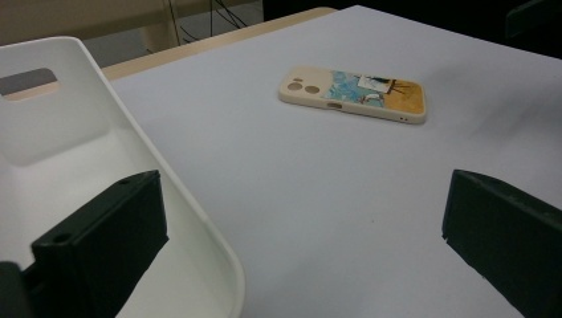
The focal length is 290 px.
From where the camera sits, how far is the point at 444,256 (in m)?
0.202

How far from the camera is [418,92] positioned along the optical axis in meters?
0.340

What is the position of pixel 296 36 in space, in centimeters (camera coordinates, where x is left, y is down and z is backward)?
(-2.8, -21.4, -49.9)

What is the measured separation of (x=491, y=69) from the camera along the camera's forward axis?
1.350 feet

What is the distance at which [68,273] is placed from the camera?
0.182 feet

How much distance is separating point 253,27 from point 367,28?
0.226 m

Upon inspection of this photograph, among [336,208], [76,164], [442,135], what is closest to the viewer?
[336,208]

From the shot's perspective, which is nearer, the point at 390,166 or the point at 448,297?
the point at 448,297

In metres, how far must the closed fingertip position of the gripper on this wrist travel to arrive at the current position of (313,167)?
0.153

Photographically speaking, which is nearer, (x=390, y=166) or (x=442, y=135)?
(x=390, y=166)

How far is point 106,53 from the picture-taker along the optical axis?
2.013 metres

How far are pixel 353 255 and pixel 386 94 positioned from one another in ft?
0.677

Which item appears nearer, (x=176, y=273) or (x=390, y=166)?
(x=176, y=273)

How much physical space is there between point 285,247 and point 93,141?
8.72 inches

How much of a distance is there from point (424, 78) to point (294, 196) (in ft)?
0.917

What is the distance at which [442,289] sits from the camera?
0.185m

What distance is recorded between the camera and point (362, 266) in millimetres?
195

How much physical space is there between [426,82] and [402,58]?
73 millimetres

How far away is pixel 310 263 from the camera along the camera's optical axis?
197 millimetres

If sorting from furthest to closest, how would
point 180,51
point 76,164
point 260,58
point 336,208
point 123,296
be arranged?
1. point 180,51
2. point 260,58
3. point 76,164
4. point 336,208
5. point 123,296

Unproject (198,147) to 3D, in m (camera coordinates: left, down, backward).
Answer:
(0.081, -0.011, -0.282)

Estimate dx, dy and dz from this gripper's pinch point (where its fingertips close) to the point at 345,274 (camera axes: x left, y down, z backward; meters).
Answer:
(-0.034, 0.070, -0.077)

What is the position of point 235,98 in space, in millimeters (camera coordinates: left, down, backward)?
(55, -74, -350)

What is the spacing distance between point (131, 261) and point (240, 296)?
37 millimetres

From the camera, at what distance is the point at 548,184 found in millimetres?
253

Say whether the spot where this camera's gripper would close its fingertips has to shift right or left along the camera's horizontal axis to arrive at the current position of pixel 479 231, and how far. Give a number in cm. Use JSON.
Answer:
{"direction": "right", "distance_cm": 4.4}

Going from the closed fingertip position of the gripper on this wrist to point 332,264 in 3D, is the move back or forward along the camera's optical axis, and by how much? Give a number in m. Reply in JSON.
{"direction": "forward", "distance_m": 0.083}
